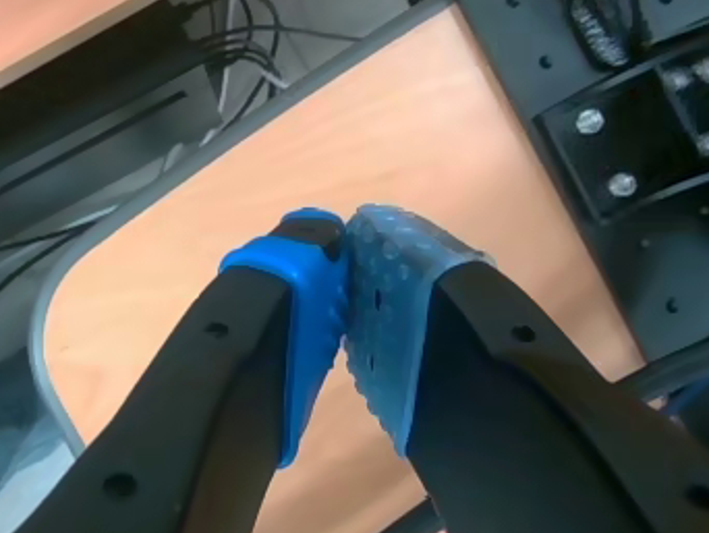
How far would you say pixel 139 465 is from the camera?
0.234 ft

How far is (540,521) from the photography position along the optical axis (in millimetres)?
85

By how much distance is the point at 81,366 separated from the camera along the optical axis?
35.2 centimetres

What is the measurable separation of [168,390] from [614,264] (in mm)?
323

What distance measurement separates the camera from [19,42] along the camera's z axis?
34.9 centimetres

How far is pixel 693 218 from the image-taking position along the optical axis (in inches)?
14.79

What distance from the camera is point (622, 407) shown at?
0.082 metres

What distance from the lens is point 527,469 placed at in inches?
3.43

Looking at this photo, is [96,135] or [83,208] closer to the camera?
[96,135]

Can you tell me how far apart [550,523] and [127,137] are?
23.80 inches

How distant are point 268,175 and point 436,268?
10.04 inches

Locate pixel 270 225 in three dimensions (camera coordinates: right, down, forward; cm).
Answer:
(-3.7, -1.9, 35.8)

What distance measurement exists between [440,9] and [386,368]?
27.4cm

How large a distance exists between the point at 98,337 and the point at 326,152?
129mm

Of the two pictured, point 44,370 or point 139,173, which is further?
point 139,173

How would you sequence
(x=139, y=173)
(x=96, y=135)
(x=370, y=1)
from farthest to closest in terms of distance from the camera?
(x=370, y=1), (x=139, y=173), (x=96, y=135)

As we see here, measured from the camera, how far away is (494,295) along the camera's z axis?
0.332ft

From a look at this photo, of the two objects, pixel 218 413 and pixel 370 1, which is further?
pixel 370 1

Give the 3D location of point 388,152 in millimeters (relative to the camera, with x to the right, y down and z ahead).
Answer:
(14, -51, 362)

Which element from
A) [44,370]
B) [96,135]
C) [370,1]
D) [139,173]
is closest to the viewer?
[44,370]

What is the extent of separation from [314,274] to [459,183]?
26.3 centimetres

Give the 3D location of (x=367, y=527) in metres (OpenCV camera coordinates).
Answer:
(0.005, 0.116, 0.375)

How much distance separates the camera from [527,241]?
1.229 ft
